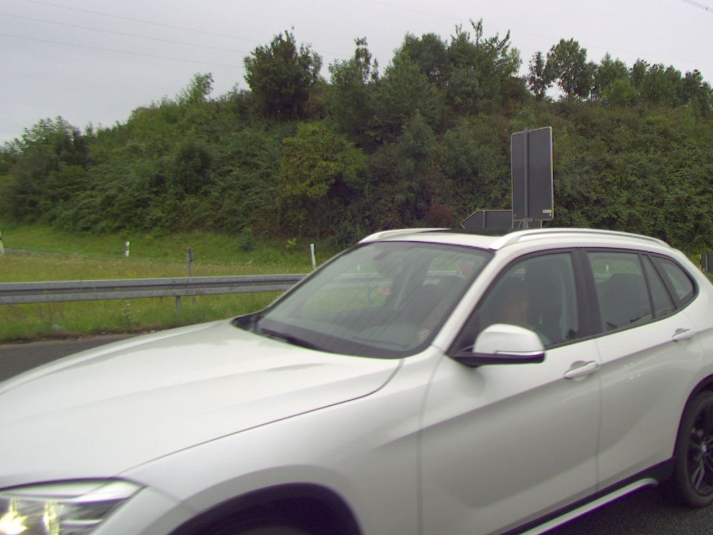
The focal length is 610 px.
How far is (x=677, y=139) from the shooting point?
44.4 m

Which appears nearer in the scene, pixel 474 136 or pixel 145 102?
pixel 474 136

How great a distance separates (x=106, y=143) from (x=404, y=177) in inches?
1022

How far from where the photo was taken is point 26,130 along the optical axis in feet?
173

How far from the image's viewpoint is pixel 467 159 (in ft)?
112

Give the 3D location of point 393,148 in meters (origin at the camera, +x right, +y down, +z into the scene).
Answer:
(2.20, -6.81, 35.97)

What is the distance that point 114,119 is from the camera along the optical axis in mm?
54537

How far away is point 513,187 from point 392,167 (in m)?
21.5

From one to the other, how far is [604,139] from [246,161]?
75.1 feet

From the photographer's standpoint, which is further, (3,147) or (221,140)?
(3,147)

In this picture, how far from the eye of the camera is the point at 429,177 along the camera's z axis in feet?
113

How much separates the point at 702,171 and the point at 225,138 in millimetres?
32175

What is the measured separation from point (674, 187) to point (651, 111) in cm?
1480

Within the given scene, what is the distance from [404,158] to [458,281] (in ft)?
103

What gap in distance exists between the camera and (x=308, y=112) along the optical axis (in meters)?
45.3

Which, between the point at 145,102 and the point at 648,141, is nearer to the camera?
the point at 648,141

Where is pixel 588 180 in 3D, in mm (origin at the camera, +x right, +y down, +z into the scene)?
(13601, -4902, 34384)

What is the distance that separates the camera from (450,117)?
41.2 meters

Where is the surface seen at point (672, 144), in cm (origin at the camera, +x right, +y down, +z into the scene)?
(2403, -895, 4384)

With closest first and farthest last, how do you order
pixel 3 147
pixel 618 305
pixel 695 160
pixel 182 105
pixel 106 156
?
1. pixel 618 305
2. pixel 695 160
3. pixel 106 156
4. pixel 182 105
5. pixel 3 147

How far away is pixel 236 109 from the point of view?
159ft

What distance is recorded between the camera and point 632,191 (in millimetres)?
34835

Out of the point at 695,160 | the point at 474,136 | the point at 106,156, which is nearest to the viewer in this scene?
the point at 474,136
